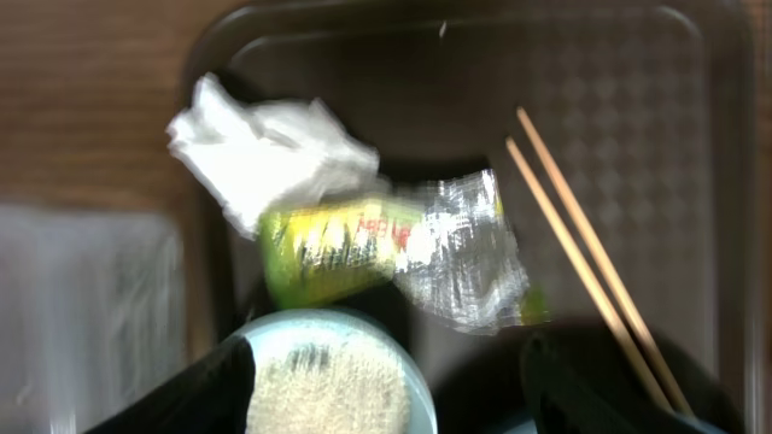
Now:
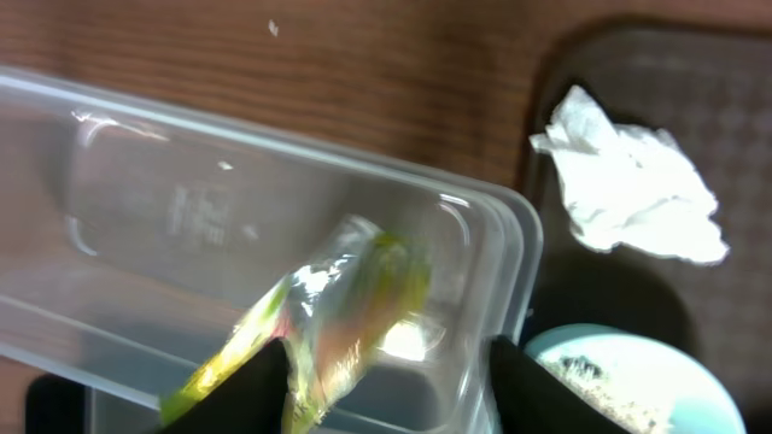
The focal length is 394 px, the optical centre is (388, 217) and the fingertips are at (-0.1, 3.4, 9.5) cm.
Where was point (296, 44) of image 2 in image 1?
out of view
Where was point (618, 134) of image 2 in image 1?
[248, 116]
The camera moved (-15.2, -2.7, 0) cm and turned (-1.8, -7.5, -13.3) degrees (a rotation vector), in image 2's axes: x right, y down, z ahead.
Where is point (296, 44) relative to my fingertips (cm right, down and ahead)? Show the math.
Same point in image 1: out of view, so can't triangulate
Estimated depth ≈ 25.3 cm
Right of the camera ≈ -6.0 cm
Down from the camera ≈ -11.3 cm
Offset = (right, down, depth) - fingertips = (-6.0, -11.3, 25.3) - (-0.1, 3.4, 9.5) = (-5.9, -14.7, 15.8) cm
Between the fingers? no
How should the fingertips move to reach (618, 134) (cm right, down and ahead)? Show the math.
Same point in image 1: (248, 116)
Lens distortion: small
With the camera's turn undone = (248, 116) rotated by (1.8, 7.5, 13.3) degrees = (330, 83)
Disparity in x = 330 - 618 = -288 px
Pixels from centre = 330 - 388 = -58 px
Depth = (focal length * move right - pixels from centre * move ahead) / disparity = (394 * (-15.2) - (-58) * 0) / (-288) = (-5988.8 - 0) / (-288) = -5988.8 / (-288) = 20.8 cm
Right of the camera ≈ 12.3 cm
Down from the camera ≈ -4.5 cm
Offset = (right, down, depth) - fingertips = (12.3, -4.5, 20.8) - (-0.1, 3.4, 9.5) = (12.4, -7.9, 11.3) cm
Between the fingers? no
